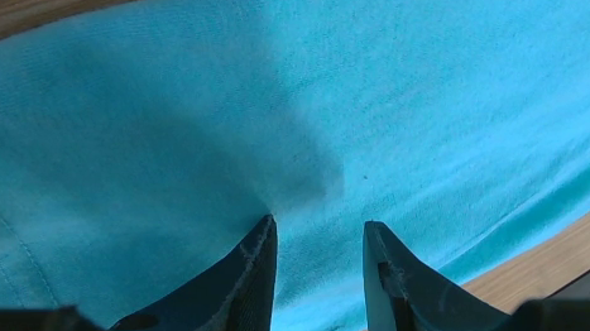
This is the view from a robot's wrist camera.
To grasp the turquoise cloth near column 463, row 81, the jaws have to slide right.
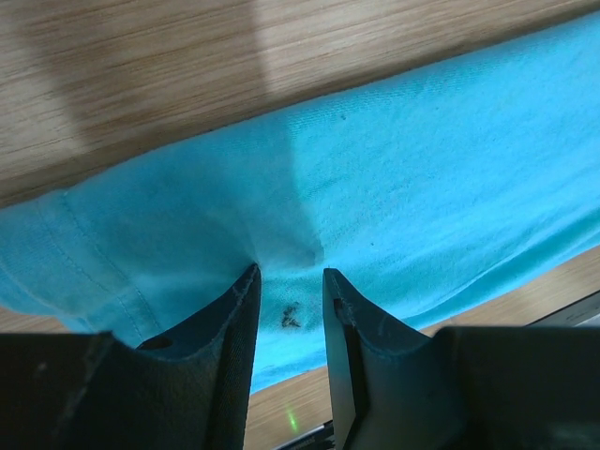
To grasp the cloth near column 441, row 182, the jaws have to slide right.
